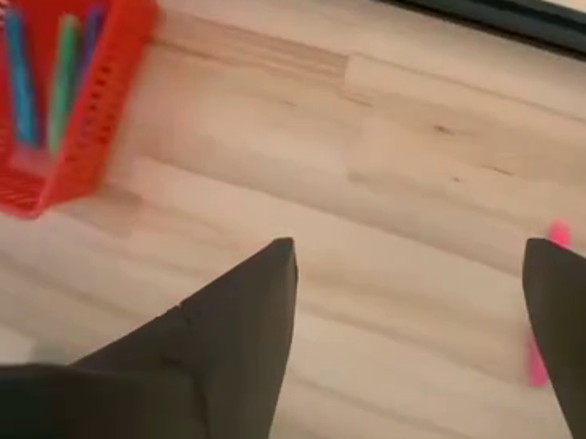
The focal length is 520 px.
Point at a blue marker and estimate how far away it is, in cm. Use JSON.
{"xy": [23, 93], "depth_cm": 30.3}
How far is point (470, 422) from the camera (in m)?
0.278
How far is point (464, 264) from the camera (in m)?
0.289
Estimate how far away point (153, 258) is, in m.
0.296
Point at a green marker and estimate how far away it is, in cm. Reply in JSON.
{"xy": [64, 67], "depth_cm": 30.6}
